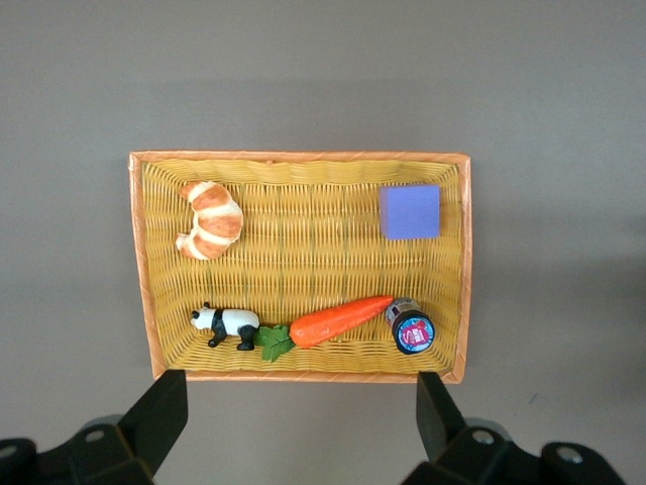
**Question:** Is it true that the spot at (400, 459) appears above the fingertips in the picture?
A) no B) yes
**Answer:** A) no

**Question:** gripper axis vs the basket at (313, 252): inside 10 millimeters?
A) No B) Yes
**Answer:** A) No

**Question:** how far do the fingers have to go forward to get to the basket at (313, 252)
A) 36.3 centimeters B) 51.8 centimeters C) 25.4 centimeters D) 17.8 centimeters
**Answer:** A) 36.3 centimeters

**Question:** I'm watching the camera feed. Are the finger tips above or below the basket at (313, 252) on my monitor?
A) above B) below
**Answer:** B) below

